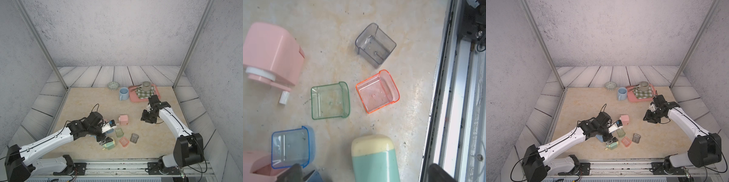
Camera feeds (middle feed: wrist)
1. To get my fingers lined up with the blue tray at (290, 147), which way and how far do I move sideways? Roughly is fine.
Left by 11 cm.
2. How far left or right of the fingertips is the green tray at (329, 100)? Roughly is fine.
Left by 5 cm.
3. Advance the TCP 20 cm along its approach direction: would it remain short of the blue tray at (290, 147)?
No.
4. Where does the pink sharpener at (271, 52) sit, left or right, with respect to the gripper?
Left.
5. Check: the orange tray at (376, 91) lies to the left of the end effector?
No.
